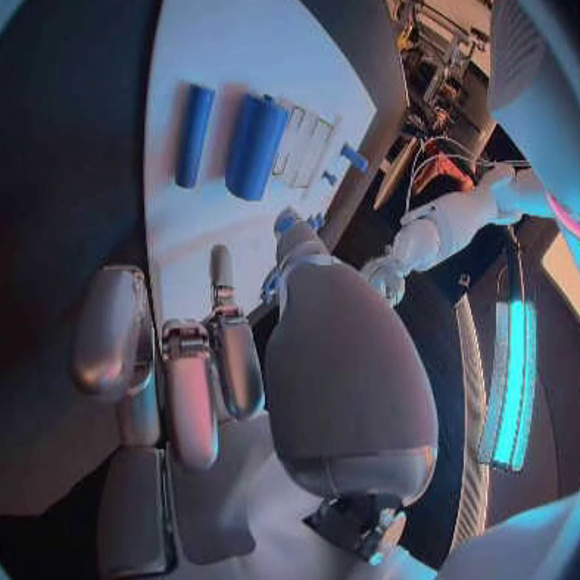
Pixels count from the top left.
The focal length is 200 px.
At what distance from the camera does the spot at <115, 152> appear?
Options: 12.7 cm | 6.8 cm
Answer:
6.8 cm
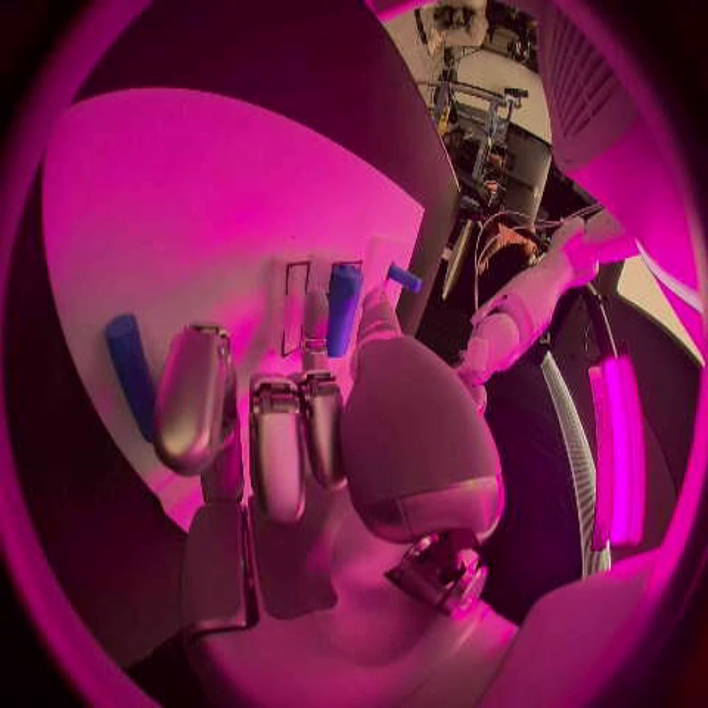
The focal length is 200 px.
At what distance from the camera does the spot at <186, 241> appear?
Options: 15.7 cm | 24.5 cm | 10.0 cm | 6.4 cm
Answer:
6.4 cm
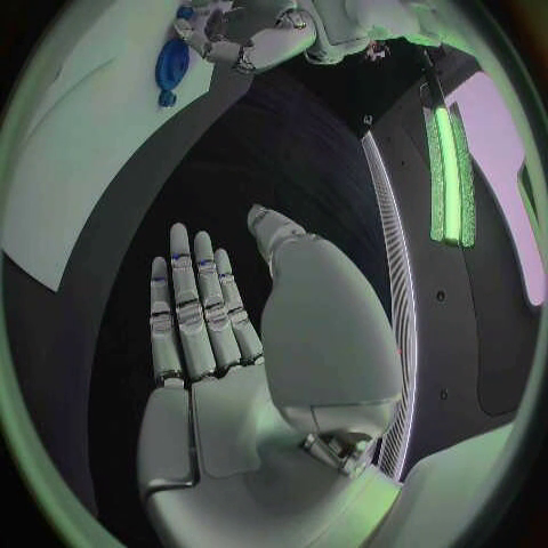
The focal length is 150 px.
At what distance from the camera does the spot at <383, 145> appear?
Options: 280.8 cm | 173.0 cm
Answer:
173.0 cm
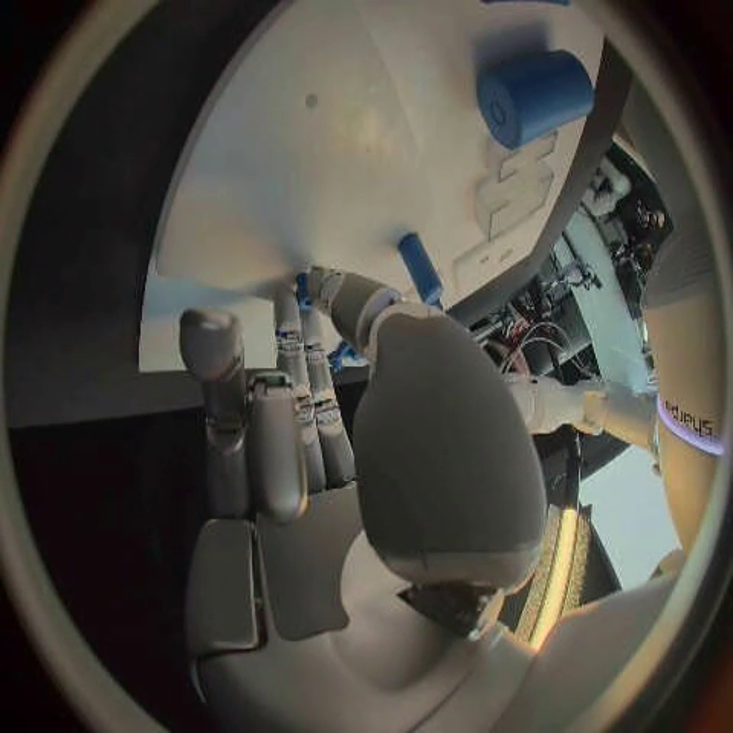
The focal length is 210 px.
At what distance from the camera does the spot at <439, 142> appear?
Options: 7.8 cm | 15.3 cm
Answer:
7.8 cm
